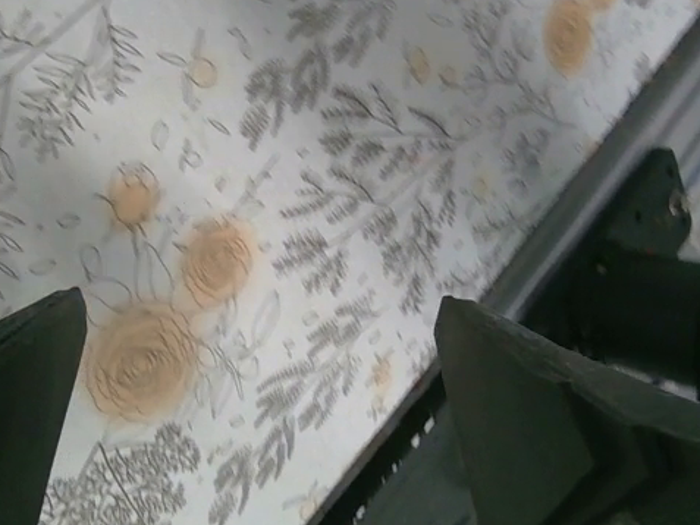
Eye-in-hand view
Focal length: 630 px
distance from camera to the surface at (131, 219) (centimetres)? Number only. 19.4
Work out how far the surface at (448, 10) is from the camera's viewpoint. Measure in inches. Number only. 10.6
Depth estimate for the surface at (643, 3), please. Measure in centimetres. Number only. 36.6
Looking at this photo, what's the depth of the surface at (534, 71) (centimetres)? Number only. 31.4
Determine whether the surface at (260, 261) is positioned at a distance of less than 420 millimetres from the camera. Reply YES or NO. YES
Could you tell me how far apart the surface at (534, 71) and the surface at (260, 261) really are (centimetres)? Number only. 17.5
